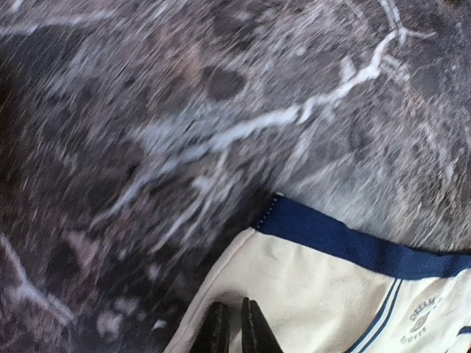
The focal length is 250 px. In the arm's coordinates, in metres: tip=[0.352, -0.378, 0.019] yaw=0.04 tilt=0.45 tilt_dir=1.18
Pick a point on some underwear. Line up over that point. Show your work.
Underwear: at (335, 288)
Spot straight below the gripper: (234, 310)
Error right in the image ≈ 0.046 m
Error up in the image ≈ 0.003 m
Image right, in the arm's axes = (cos(yaw), sin(yaw)) = (cos(0.04), sin(0.04)) = (0.999, 0.040)
Image up, in the arm's axes = (-sin(yaw), cos(yaw)) = (-0.040, 0.999)
Move = error right × image right + error up × image up = 0.046 × (0.999, 0.040) + 0.003 × (-0.040, 0.999) = (0.046, 0.005) m
Target = tip + move = (0.352, -0.378) + (0.046, 0.005) = (0.398, -0.373) m
Length of the move = √(0.046² + 0.005²) = 0.046 m
Lined up before moving (within 0.02 m)? 0.046 ≥ 0.02, so no
